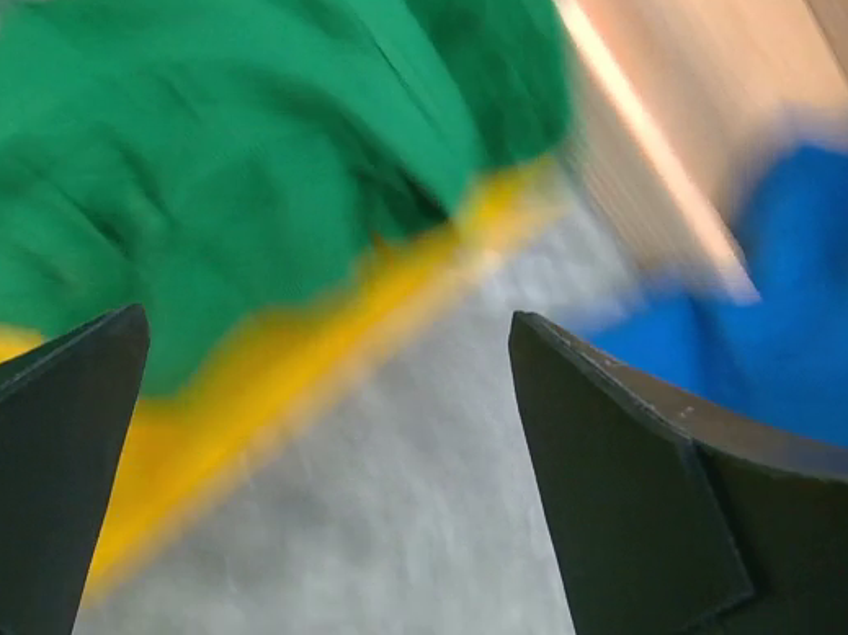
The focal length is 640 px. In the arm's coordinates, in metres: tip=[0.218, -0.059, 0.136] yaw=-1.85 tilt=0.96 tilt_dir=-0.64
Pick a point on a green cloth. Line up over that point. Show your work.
Green cloth: at (185, 136)
Spot straight below the gripper: (228, 295)
Gap right in the picture ≈ -0.019 m
Gap up in the picture ≈ 0.052 m
Picture right, in the arm's axes = (cos(yaw), sin(yaw)) = (cos(-1.85), sin(-1.85)) = (-0.276, -0.961)
Picture up, in the arm's axes = (-sin(yaw), cos(yaw)) = (0.961, -0.276)
Move = gap right × picture right + gap up × picture up = -0.019 × (-0.276, -0.961) + 0.052 × (0.961, -0.276) = (0.055, 0.004) m
Target = tip + move = (0.218, -0.059) + (0.055, 0.004) = (0.273, -0.055) m
Length of the move = √(0.055² + 0.004²) = 0.055 m
Already lined up (within 0.02 m)? 0.055 ≥ 0.02, so no
